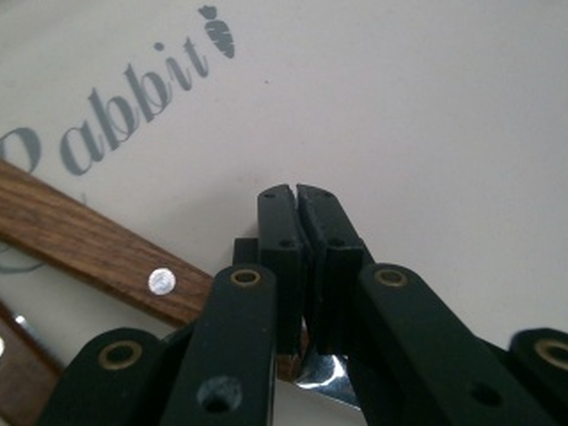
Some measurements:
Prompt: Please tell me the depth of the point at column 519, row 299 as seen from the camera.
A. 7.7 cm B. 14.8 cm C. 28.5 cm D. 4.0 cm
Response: B. 14.8 cm

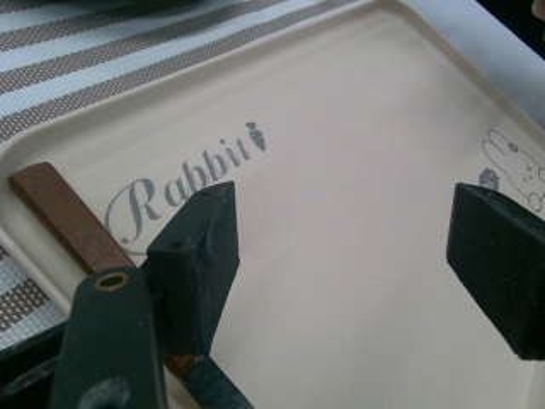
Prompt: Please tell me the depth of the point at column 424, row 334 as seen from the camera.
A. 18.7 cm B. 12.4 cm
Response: A. 18.7 cm

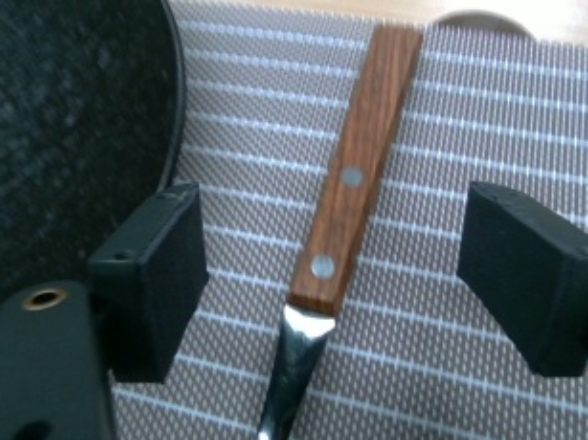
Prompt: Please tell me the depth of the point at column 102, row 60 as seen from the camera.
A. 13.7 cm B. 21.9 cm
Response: A. 13.7 cm

